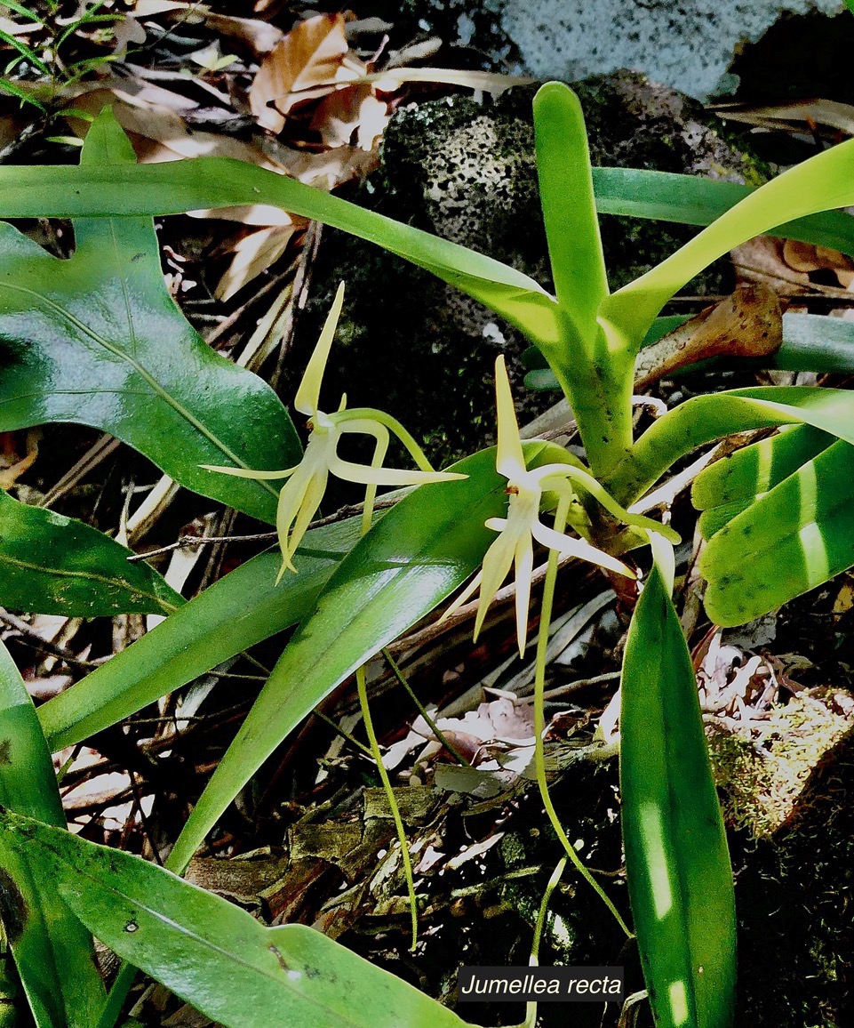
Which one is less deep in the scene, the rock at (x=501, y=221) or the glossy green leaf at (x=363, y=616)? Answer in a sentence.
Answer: The rock at (x=501, y=221) and the glossy green leaf at (x=363, y=616) differ in depth, and the closer of them is the glossy green leaf.
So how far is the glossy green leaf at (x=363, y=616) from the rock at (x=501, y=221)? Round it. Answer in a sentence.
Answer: The 3D distance between the glossy green leaf at (x=363, y=616) and the rock at (x=501, y=221) comes to 14 centimeters.
